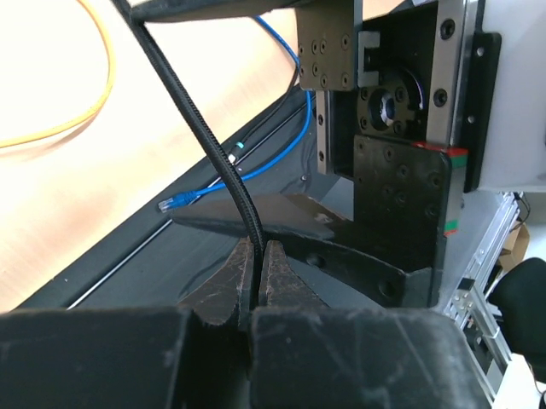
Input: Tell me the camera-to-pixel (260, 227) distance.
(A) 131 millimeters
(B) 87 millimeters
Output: (A) 131 millimeters
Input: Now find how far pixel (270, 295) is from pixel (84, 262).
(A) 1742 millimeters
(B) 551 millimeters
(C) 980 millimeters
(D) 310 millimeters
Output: (D) 310 millimeters
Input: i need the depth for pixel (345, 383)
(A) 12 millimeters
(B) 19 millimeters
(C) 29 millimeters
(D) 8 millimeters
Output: (C) 29 millimeters
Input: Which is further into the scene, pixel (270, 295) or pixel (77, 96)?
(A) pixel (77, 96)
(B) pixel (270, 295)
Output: (A) pixel (77, 96)
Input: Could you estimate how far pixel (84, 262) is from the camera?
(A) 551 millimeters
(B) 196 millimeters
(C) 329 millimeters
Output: (C) 329 millimeters
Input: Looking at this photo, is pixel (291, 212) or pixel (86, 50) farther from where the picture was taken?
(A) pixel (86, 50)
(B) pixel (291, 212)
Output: (A) pixel (86, 50)
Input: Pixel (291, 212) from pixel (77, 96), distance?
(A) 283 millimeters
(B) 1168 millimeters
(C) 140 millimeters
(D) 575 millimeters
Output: (A) 283 millimeters
